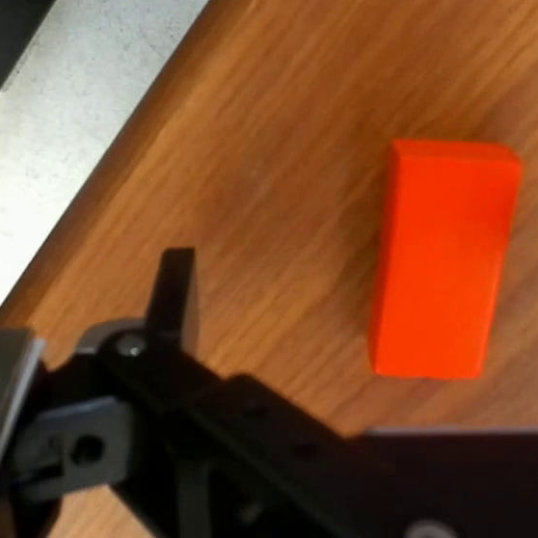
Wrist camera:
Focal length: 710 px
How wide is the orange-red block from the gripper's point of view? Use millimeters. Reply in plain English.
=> I'd estimate 31 mm.
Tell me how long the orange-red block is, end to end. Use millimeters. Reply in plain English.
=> Approximately 63 mm.
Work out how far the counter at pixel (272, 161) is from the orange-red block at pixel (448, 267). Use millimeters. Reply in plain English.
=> The distance is about 52 mm.
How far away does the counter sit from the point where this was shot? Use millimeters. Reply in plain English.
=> Roughly 182 mm from the viewpoint.
